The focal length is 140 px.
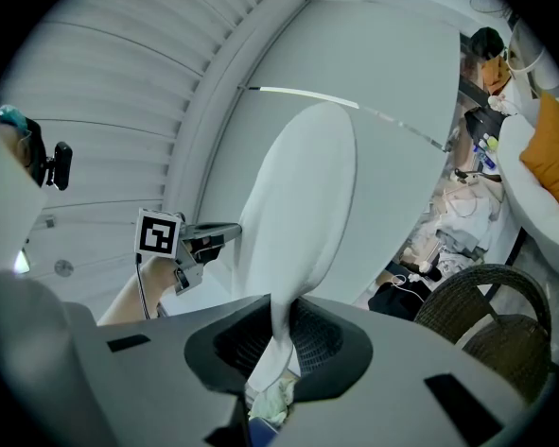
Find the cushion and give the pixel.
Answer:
[298,204]

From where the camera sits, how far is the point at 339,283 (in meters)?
0.913

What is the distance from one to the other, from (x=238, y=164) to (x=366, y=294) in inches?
63.71

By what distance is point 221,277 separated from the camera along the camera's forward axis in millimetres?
1287

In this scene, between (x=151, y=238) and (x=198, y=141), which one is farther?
(x=198, y=141)

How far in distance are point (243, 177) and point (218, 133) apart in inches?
24.12

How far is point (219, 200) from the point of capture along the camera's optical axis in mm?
1370

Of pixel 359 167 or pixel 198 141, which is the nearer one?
pixel 359 167

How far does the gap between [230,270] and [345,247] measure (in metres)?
1.115

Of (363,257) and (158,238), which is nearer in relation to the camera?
(158,238)

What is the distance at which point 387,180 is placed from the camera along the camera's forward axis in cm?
71.6

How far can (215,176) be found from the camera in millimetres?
1377

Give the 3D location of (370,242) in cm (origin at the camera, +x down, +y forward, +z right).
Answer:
(11.7, 79.6, 56.6)

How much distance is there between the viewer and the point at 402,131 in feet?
2.044

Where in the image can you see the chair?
(512, 352)

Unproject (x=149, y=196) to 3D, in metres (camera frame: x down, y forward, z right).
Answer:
(-0.317, 1.294, -1.476)

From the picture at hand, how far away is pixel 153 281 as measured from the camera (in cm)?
18.8

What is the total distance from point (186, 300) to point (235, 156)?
197.2 cm

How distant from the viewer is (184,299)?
1674 mm
